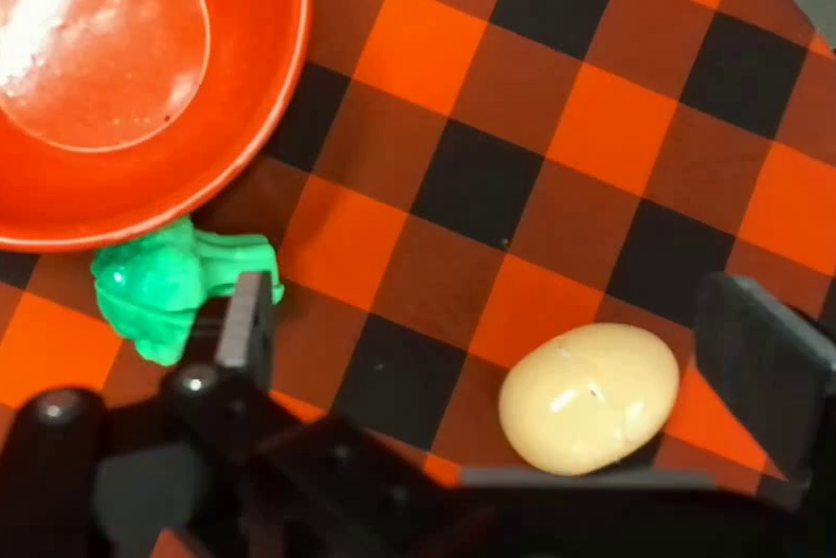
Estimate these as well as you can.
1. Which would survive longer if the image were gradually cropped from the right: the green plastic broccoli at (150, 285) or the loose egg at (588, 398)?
The green plastic broccoli.
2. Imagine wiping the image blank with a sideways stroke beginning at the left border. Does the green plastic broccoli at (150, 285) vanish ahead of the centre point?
Yes.
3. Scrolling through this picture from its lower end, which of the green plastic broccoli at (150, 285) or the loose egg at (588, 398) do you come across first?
The loose egg.
